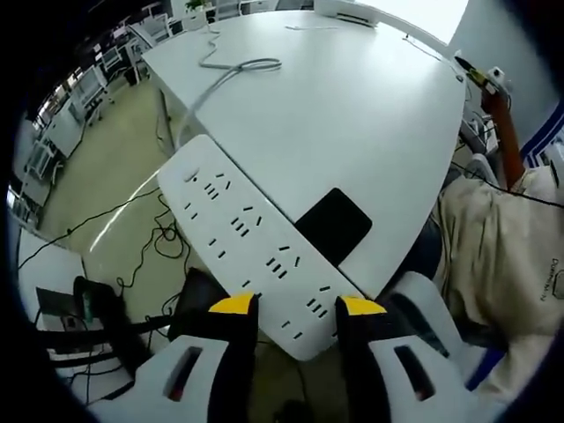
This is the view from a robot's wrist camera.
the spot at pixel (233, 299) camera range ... 4in
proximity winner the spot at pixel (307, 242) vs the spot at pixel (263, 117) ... The spot at pixel (307, 242)
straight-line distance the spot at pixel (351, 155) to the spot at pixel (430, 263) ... 11in
